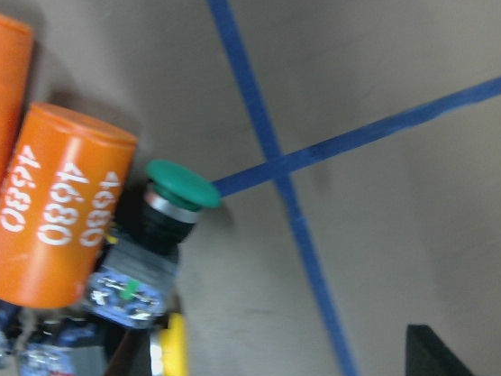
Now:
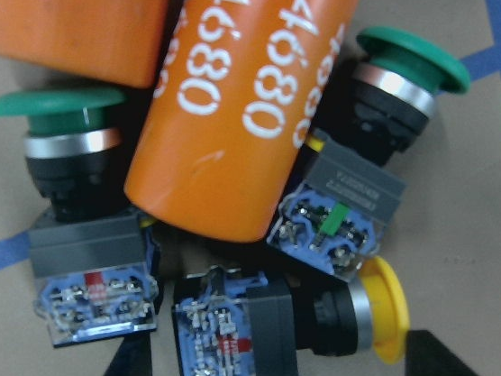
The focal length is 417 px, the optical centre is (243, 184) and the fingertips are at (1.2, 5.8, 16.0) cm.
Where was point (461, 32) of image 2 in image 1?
[240, 154]
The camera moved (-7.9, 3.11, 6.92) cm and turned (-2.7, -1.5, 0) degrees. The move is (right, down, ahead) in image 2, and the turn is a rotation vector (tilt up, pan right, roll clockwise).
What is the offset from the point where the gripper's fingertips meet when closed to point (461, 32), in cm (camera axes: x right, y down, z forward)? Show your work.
Same point in image 1: (240, 154)
Lens distortion: small
Without the rotation = (240, 154) rotated by (2.7, 1.5, 0) degrees = (251, 134)
Parallax in x = 251 - 461 = -210 px
Pixels from centre = 251 - 243 = 8 px
Depth = (focal length * move right - pixels from centre * move ahead) / parallax = (417 * (-7.9) - 8 * 6.92) / (-210) = (-3294.3 - 55.36) / (-210) = -3349.66 / (-210) = 16.0 cm
Right of the camera = (x - centre x) * depth / focal length = (461 - 243) * 16.0 / 417 = 8.4 cm
Down from the camera = (y - centre y) * depth / focal length = (32 - 184) * 16.0 / 417 = -5.8 cm
Offset = (right, down, depth) - fingertips = (8.4, -5.8, 16.0) - (1.2, 5.8, 16.0) = (7.2, -11.6, 0.0) cm
Between the fingers? no
